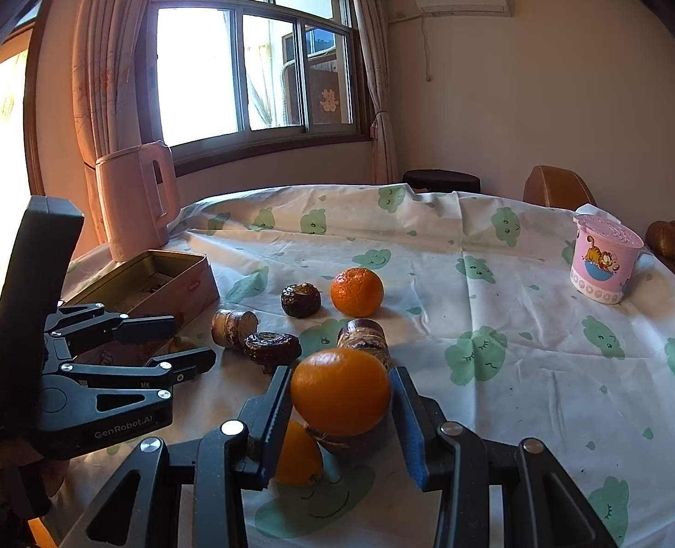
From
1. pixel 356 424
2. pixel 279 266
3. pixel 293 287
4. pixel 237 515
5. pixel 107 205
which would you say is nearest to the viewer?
pixel 237 515

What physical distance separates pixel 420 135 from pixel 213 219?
2.313 metres

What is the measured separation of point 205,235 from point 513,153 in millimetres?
2334

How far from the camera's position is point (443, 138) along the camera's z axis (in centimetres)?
214.2

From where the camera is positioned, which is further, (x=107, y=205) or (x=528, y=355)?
(x=107, y=205)

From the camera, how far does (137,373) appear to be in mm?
115

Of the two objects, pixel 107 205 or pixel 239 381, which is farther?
pixel 107 205

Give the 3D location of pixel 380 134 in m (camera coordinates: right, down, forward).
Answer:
(0.351, -1.168, 2.145)

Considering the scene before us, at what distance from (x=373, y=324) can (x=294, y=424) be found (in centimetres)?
8.9

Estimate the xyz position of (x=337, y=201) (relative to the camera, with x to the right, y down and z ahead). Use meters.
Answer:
(0.001, -0.114, 0.435)

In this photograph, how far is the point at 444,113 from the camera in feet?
6.662

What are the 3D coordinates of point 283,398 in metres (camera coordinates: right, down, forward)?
(-0.019, 0.043, 0.091)

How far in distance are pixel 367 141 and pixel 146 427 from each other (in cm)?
244.5

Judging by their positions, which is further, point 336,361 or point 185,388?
point 185,388

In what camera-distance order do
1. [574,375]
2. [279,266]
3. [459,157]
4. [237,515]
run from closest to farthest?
[237,515]
[574,375]
[279,266]
[459,157]

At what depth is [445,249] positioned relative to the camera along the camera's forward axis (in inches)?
14.15

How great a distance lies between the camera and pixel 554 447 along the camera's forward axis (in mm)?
108

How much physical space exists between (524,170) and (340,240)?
88.03 inches

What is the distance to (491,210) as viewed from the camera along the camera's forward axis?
361mm

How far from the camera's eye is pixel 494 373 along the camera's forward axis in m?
0.169

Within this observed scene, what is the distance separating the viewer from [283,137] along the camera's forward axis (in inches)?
63.14

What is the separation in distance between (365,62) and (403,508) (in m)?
2.533

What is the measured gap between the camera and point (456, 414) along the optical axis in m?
0.145
